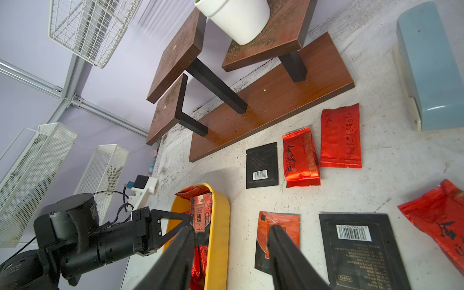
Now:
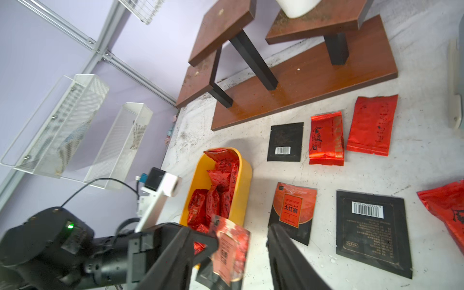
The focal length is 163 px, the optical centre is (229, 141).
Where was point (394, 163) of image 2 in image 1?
[369, 175]
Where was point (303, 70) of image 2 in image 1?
[269, 90]
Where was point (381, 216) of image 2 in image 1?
[369, 239]
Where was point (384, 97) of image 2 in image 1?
[346, 107]
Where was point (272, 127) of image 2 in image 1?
[247, 151]
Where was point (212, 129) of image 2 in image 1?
[190, 160]
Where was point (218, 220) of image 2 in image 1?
hidden
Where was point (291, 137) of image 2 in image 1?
[266, 160]
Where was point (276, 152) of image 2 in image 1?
[254, 178]
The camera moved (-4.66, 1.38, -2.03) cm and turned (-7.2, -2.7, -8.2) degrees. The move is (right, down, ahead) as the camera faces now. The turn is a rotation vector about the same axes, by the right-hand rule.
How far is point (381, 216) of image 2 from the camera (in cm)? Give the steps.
In image 1: (369, 239)
Lens distortion: small, but non-square pixels can throw off triangulation
Depth by eye ≈ 22.9 cm
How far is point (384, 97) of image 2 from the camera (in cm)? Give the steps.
In image 1: (346, 107)
Lens distortion: small
Without the rotation = (346, 107) rotated by (7.2, 2.7, 8.2) degrees = (367, 102)
Shift in x = 367 - 384 = -17 px
Pixels from centre = 367 - 229 = 138 px
Depth = (focal length × move right - pixels from centre × move ahead) / shift = (163 × (-4.66) - 138 × (-2.03)) / (-17) = (-759.58 - (-280.14)) / (-17) = -479.44 / (-17) = 28.2 cm
